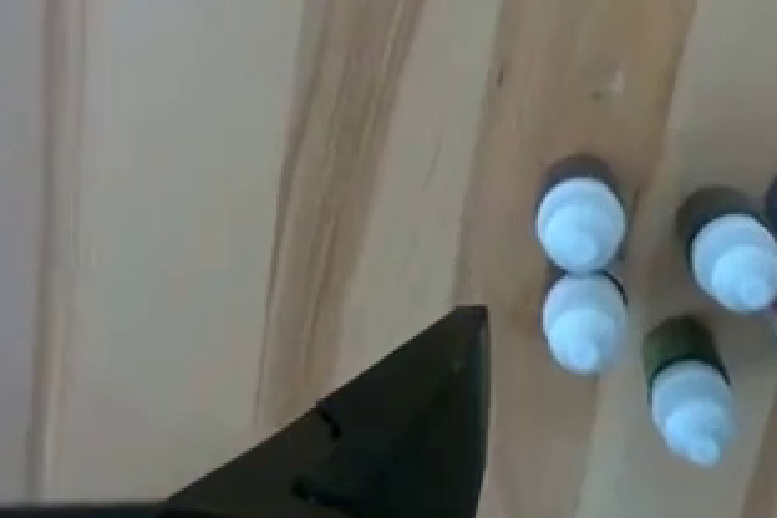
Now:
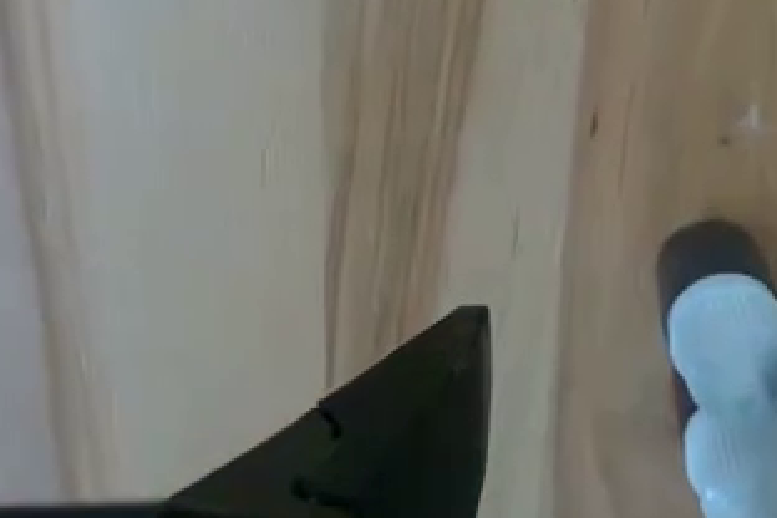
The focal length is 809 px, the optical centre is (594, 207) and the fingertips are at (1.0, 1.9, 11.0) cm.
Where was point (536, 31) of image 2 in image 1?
[465, 1]
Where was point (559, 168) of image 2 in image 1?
[473, 105]
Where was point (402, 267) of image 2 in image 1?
[344, 175]
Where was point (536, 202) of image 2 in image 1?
[453, 130]
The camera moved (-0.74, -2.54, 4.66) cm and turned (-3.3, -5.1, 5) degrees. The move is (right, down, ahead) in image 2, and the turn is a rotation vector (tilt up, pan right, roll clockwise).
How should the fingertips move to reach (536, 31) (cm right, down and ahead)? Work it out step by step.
Same point in image 1: (465, 1)
Lens distortion: small
Corrected for the turn = (465, 1) rotated by (3.3, 5.1, -5) degrees = (517, -38)
Disparity in y = -38 - 31 = -69 px
Pixels from centre = -38 - 207 = -245 px
Depth = (focal length * move down - pixels from centre * move ahead) / disparity = (809 * (-2.54) - (-245) * 4.66) / (-69) = (-2054.86 - (-1141.7)) / (-69) = -913.16 / (-69) = 13.2 cm
Right of the camera = (x - centre x) * depth / focal length = (536 - 594) * 13.2 / 809 = -0.9 cm
Down from the camera = (y - centre y) * depth / focal length = (31 - 207) * 13.2 / 809 = -2.9 cm
From the fingertips = (right, down, depth) - fingertips = (-0.9, -2.9, 13.2) - (1.0, 1.9, 11.0) = (-1.9, -4.8, 2.2) cm
Would closing now pinch that exact spot? no
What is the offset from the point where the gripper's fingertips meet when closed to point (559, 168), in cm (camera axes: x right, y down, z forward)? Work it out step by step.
Same point in image 1: (473, 105)
Lens distortion: small
Corrected for the turn = (473, 105) rotated by (3.3, 5.1, -5) degrees = (535, 66)
Disparity in y = 66 - 168 = -102 px
Pixels from centre = 66 - 207 = -141 px
Depth = (focal length * move down - pixels from centre * move ahead) / disparity = (809 * (-2.54) - (-141) * 4.66) / (-102) = (-2054.86 - (-657.06)) / (-102) = -1397.8 / (-102) = 13.7 cm
Right of the camera = (x - centre x) * depth / focal length = (559 - 594) * 13.7 / 809 = -0.6 cm
Down from the camera = (y - centre y) * depth / focal length = (168 - 207) * 13.7 / 809 = -0.7 cm
From the fingertips = (right, down, depth) - fingertips = (-0.6, -0.7, 13.7) - (1.0, 1.9, 11.0) = (-1.6, -2.6, 2.7) cm
Would closing now pinch that exact spot? no
